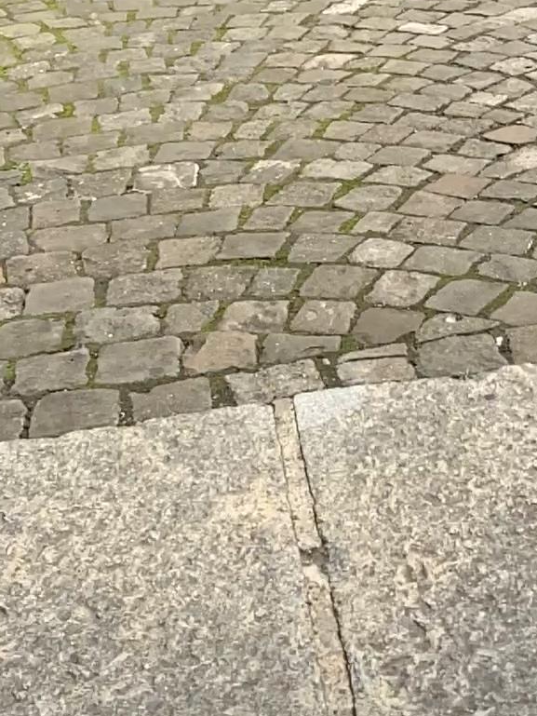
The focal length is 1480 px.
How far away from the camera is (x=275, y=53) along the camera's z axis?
9.46ft

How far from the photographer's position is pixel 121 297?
198 cm

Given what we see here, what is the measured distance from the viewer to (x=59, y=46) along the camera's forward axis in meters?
3.10

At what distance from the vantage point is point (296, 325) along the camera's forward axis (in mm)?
1841

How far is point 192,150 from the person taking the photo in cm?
244

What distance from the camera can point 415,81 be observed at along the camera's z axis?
263cm
